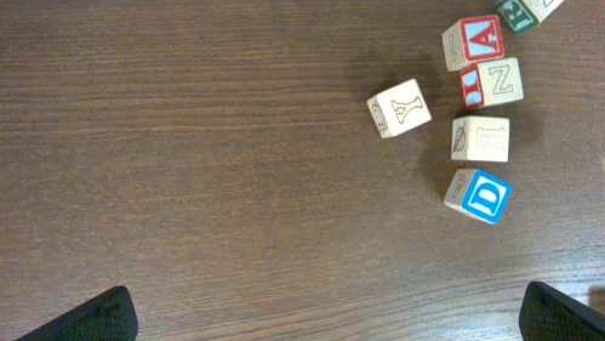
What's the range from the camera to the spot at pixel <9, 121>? Around 27.9 cm.
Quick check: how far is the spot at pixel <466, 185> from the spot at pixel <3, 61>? Around 33.0 cm.
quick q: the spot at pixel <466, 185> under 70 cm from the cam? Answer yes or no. yes
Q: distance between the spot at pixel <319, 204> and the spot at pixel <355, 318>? Somewhere around 9.0 cm.
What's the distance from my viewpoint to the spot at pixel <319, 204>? That's 29.1 cm.
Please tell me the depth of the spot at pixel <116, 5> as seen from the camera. That's 28.2 cm.
